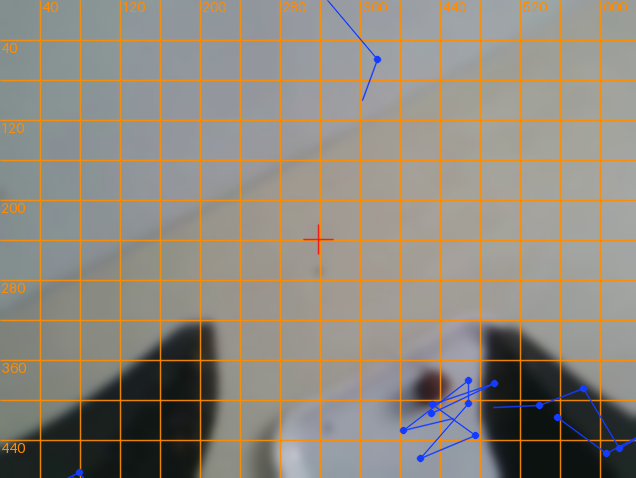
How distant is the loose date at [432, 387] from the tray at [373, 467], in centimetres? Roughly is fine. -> From the tray at [373, 467] to the loose date at [432, 387] it is 6 cm.
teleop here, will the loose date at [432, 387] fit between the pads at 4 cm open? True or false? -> true
